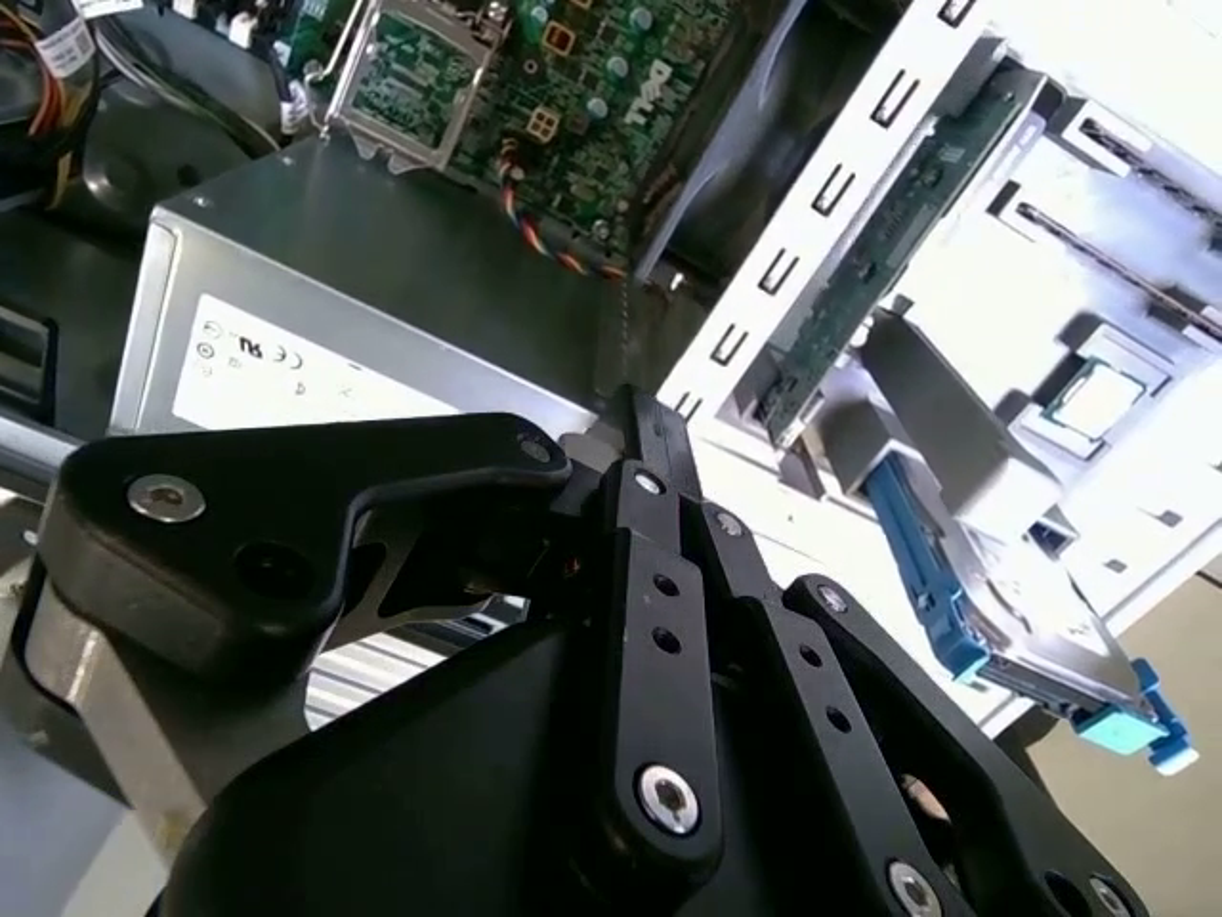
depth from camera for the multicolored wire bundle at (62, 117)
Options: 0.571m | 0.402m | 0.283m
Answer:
0.283m
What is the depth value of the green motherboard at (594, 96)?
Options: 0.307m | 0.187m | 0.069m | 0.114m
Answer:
0.307m
